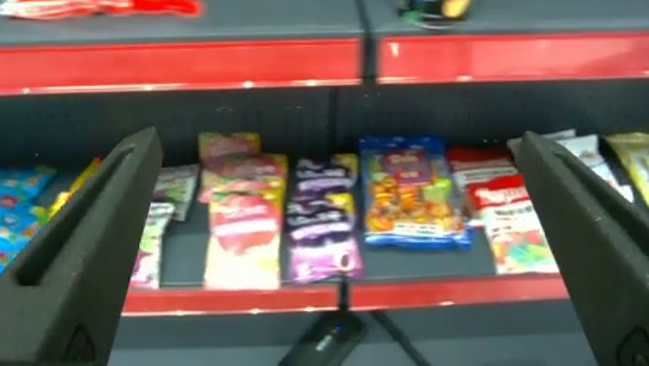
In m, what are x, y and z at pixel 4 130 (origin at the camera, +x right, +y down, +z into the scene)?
(-0.583, -0.096, 0.818)

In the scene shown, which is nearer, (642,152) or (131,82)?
(131,82)

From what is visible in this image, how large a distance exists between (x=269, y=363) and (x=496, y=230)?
552 millimetres

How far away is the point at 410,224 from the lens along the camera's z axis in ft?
2.422

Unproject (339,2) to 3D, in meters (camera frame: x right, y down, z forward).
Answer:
(0.015, -0.177, 0.447)

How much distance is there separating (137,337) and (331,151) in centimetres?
59.7

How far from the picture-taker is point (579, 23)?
1.357 feet

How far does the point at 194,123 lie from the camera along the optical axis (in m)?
0.832

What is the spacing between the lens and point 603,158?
0.905 meters

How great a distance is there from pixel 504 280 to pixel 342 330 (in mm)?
418

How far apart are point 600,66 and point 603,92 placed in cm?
52.2

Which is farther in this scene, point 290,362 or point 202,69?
point 290,362

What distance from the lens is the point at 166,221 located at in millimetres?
727

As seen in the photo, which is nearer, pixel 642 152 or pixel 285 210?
pixel 285 210

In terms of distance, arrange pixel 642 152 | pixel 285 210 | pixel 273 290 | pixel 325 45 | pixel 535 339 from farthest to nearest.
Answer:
pixel 535 339 → pixel 642 152 → pixel 285 210 → pixel 273 290 → pixel 325 45

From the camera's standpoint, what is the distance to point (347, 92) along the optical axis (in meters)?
0.800

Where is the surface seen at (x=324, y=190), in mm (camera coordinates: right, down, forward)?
(0, 15, 800)

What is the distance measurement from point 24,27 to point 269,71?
229 millimetres

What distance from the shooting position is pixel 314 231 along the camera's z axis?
2.439 feet

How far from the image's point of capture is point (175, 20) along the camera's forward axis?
0.417 metres

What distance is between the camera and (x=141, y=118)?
2.681 feet

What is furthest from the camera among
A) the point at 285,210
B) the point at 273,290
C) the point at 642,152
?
the point at 642,152

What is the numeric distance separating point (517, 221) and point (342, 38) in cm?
49.5
